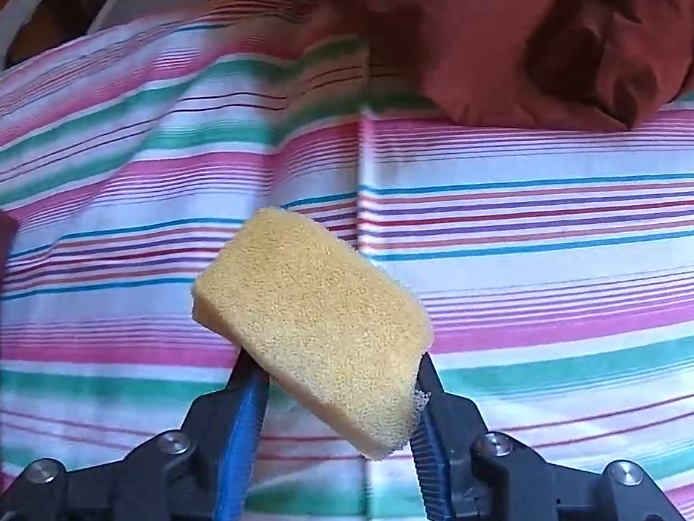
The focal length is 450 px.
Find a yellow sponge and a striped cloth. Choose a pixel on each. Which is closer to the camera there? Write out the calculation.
Yellow sponge: at (320, 317), depth ≈ 10.0 cm
Striped cloth: at (692, 294), depth ≈ 14.9 cm
Depths: 10.0 < 14.9
Answer: yellow sponge
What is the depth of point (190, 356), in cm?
18.9
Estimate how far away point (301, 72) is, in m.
0.244
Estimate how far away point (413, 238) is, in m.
0.184
